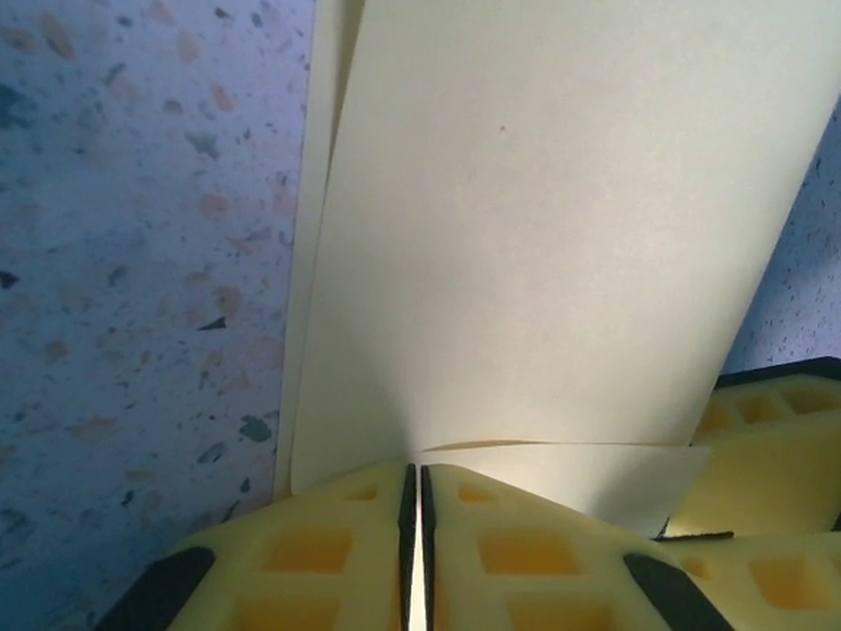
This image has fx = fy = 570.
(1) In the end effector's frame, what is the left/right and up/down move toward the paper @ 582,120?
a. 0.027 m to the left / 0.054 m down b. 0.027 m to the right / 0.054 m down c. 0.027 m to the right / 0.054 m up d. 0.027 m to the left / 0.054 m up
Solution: c. 0.027 m to the right / 0.054 m up
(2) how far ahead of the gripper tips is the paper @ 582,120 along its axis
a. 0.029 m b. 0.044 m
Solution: a. 0.029 m
